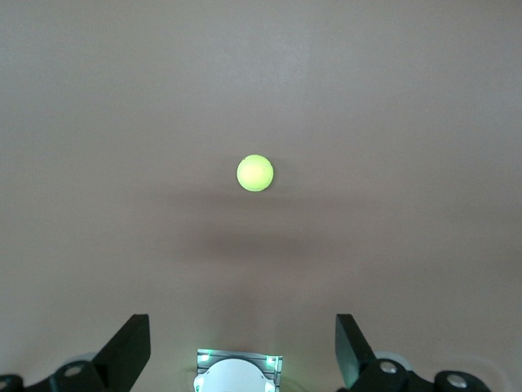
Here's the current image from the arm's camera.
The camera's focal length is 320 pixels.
The separation between the fingertips and the tennis ball measures 40.5 cm.
